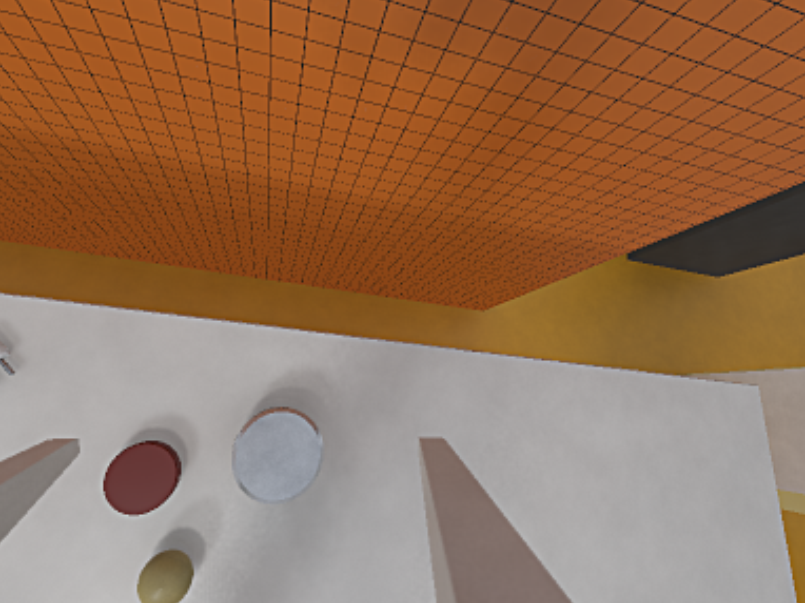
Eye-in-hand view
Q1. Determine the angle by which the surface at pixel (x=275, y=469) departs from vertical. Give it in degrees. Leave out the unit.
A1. 90

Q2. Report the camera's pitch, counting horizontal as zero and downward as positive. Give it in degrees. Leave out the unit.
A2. 69

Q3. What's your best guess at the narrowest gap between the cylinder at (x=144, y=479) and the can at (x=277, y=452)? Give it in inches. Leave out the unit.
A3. 1.8

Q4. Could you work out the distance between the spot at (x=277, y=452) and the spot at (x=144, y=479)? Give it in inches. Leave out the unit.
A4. 4.6

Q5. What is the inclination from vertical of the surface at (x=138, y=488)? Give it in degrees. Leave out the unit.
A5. 90

